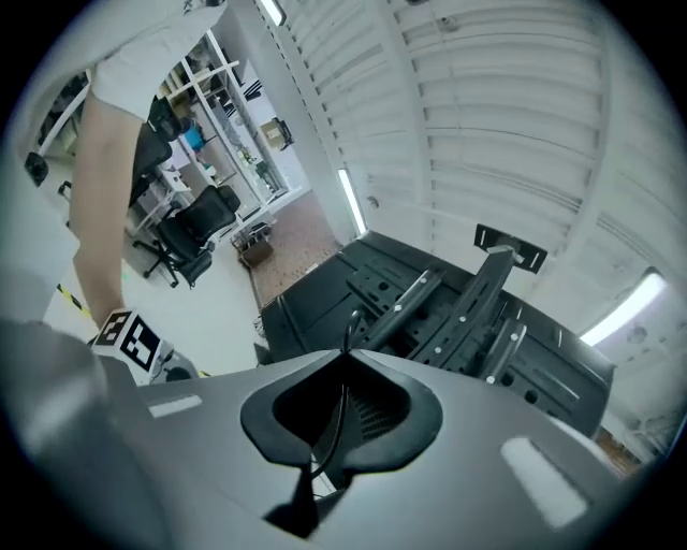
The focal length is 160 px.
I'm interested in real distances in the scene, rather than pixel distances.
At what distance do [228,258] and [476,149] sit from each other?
16.330ft

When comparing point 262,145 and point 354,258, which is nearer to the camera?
point 354,258

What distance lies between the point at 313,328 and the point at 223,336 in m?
1.897

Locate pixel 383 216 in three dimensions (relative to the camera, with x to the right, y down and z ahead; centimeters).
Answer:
(57.3, -83.8, 235.6)

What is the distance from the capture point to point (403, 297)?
0.347 metres

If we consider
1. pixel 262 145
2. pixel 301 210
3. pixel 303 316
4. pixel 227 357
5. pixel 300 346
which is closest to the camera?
pixel 300 346

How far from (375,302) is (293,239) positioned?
4831 mm

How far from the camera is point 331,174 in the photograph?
284.8 cm

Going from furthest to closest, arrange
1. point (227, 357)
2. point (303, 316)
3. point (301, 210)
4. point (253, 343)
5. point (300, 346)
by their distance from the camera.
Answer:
point (301, 210) > point (253, 343) > point (227, 357) > point (303, 316) > point (300, 346)

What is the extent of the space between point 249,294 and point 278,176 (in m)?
2.682

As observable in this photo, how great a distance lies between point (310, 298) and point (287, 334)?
6.81 inches

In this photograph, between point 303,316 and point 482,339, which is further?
point 303,316

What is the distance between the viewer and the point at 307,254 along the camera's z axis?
404.0 cm

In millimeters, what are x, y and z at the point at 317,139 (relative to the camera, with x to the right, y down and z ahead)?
(-505, -2314, 2342)

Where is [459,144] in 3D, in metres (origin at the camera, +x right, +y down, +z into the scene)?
(0.986, -1.101, 1.009)

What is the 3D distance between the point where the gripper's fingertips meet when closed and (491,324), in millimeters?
367

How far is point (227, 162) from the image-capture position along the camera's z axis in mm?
2407

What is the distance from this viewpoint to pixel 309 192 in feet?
22.476

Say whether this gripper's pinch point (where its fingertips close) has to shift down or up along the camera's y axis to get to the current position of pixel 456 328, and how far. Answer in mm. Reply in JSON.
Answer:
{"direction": "down", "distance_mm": 67}

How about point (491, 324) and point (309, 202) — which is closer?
point (491, 324)

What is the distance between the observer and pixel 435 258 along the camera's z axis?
1.912ft

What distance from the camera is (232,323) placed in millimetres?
2015

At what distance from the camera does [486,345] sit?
0.809 feet

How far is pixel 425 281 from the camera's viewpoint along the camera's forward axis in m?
0.346

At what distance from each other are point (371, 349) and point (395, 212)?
2.095m

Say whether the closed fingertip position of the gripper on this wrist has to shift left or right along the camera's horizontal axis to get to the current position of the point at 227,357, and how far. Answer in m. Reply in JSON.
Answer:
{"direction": "left", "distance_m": 1.321}

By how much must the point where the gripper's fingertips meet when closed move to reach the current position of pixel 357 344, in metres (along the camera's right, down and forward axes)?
(0.031, 0.093, 0.200)
